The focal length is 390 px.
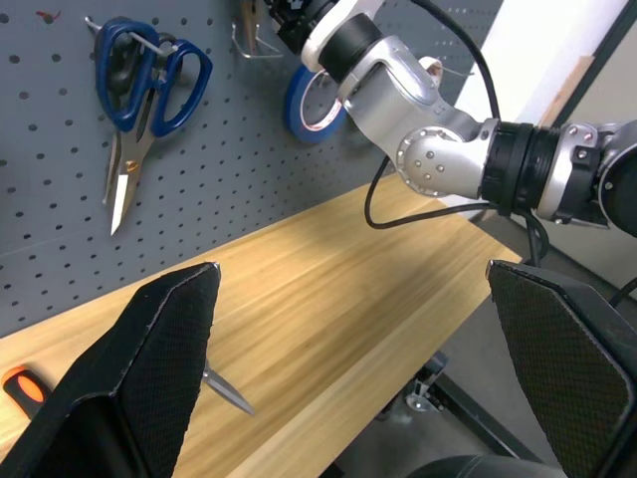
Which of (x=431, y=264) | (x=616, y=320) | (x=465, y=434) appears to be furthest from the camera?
(x=465, y=434)

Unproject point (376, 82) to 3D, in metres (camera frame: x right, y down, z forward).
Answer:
(0.044, -0.116, 0.284)

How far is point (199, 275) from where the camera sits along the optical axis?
0.300 ft

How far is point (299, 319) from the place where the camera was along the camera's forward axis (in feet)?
1.531

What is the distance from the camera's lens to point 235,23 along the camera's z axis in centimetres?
33.1

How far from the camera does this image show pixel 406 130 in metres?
0.291

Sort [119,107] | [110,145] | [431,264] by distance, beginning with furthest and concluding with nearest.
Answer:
[431,264]
[110,145]
[119,107]

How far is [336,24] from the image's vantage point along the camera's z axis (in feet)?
0.909

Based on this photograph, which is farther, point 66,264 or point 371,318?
point 371,318

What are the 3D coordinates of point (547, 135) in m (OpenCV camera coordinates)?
(0.156, -0.071, 0.259)

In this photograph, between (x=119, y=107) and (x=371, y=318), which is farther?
(x=371, y=318)

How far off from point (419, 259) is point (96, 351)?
0.570m

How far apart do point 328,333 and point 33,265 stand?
0.305m

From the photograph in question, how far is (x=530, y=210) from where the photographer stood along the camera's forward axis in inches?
10.95

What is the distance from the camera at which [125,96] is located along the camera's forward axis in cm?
29.0

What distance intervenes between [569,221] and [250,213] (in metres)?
0.369

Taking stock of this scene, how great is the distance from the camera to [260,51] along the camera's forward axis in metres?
0.367

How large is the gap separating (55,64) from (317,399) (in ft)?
1.184

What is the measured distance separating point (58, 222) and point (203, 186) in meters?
0.145

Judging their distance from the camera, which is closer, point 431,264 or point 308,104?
point 308,104

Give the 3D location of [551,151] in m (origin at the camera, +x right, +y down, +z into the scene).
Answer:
(0.156, -0.059, 0.255)

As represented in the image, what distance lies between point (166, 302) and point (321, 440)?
0.349 metres

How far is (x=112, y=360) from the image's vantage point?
0.203 feet
